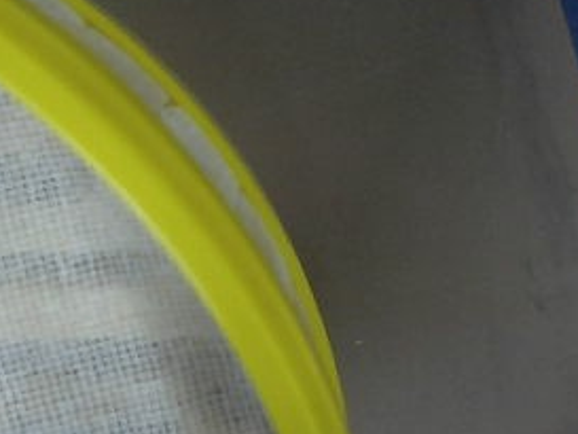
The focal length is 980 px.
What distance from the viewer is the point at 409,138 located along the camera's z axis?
28.9 cm

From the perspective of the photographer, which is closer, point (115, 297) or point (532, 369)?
point (115, 297)

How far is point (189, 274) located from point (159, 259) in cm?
3.2

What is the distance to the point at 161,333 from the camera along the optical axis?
15.0 centimetres

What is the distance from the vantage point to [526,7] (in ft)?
0.934

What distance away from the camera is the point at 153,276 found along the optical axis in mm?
148

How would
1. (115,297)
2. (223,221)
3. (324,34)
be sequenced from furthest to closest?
(324,34) > (115,297) > (223,221)

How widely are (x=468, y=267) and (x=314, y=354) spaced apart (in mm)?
175

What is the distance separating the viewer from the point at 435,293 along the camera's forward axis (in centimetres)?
29.5

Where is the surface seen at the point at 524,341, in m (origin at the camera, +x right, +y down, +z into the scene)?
(0.071, 0.038, 0.296)

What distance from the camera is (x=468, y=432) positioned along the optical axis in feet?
0.982

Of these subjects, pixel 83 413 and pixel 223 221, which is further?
pixel 83 413

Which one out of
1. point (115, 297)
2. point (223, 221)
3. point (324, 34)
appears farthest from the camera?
point (324, 34)

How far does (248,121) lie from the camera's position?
289mm

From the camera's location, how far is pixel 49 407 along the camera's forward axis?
155 millimetres

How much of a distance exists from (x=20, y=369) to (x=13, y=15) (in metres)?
0.064

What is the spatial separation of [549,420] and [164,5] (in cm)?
17.0

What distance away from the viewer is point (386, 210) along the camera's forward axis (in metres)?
0.292

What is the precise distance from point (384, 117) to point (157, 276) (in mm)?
154

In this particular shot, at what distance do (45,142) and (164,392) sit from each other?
4.3cm

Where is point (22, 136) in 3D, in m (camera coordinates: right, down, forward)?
(-0.040, -0.012, 0.144)

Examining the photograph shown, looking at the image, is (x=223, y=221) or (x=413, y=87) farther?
(x=413, y=87)

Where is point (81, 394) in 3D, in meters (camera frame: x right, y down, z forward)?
(-0.033, 0.028, 0.154)
